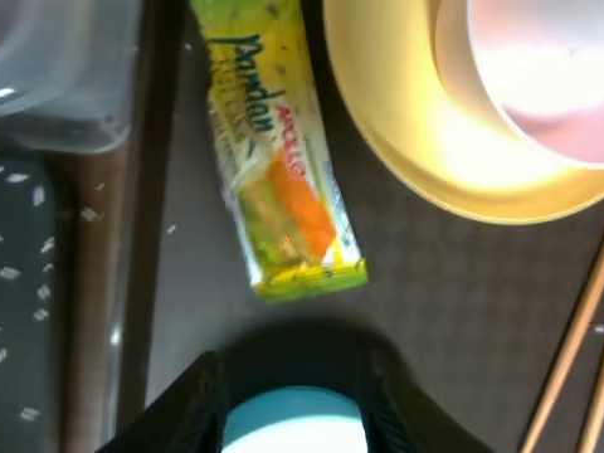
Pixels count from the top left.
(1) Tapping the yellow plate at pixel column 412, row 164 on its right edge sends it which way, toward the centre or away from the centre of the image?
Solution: toward the centre
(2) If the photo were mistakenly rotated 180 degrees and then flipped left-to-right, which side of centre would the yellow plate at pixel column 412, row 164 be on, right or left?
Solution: right
